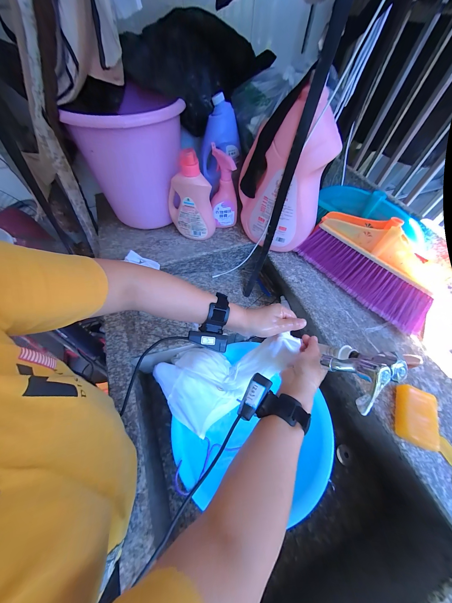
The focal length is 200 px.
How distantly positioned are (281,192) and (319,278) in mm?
263

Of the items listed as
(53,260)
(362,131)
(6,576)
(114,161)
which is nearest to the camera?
(6,576)

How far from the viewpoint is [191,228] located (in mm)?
622

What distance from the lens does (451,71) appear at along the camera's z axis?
43.6cm

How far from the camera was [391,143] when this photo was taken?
0.56 m

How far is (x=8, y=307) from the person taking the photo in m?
0.18

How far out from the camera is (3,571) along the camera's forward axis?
0.373 feet

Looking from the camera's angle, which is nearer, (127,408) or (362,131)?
(127,408)

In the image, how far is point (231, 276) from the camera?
72.5 cm

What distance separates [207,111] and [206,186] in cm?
24.7

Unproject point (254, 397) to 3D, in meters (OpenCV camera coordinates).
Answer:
(0.045, 0.149, 0.309)

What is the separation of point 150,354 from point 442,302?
27.73 inches

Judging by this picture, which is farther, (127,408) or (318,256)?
(318,256)

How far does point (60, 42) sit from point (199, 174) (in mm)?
303

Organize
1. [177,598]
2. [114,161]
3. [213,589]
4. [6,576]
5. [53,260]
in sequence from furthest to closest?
1. [114,161]
2. [53,260]
3. [213,589]
4. [177,598]
5. [6,576]

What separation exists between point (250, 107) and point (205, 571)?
0.87m

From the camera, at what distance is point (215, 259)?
0.67 m

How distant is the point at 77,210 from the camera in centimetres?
60.8

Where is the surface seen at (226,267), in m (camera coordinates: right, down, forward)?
(0.004, -0.125, 0.729)

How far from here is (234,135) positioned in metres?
0.59

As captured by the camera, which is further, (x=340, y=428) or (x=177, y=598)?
(x=340, y=428)

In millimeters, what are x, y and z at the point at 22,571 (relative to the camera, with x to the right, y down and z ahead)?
(-121, 161, 119)

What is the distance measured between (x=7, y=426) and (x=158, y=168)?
2.133 ft
